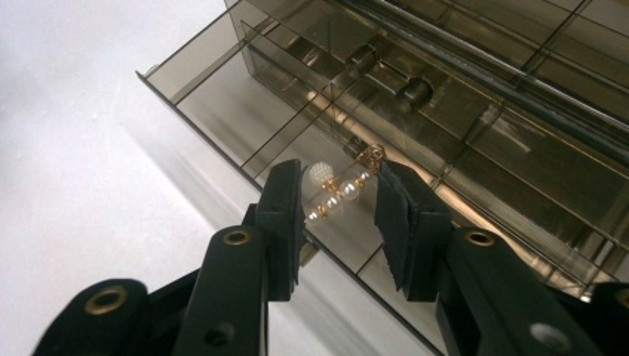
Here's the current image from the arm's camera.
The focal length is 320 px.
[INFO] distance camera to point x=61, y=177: 214 mm
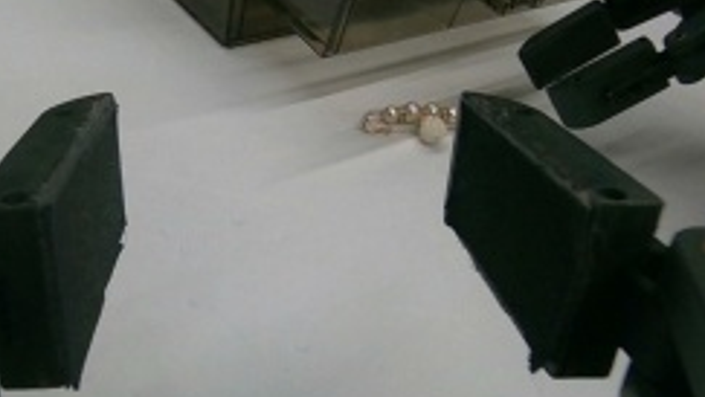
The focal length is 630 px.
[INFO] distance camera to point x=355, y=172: 266 mm
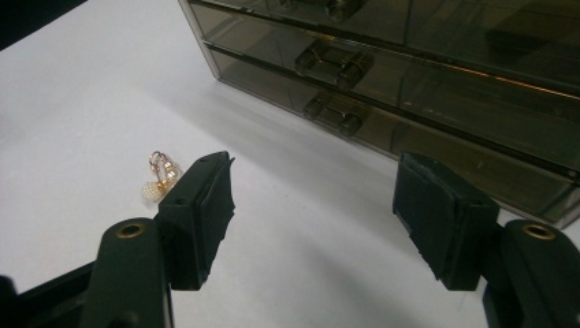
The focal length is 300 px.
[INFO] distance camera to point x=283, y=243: 152 mm
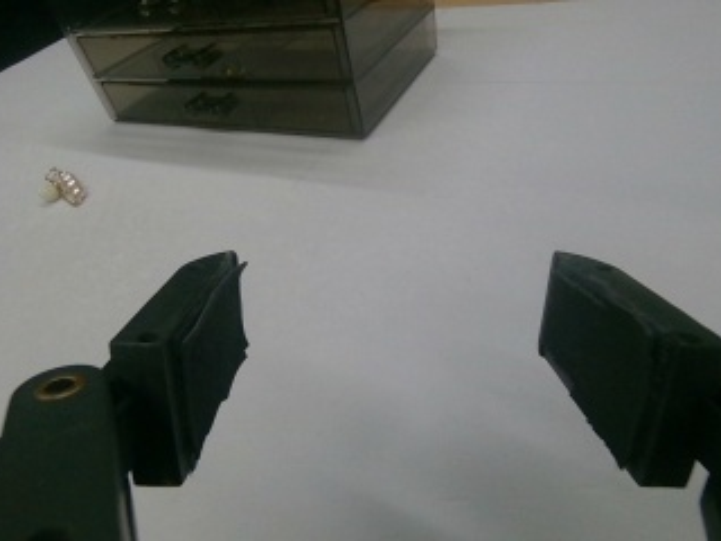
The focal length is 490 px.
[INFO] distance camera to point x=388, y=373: 173 mm
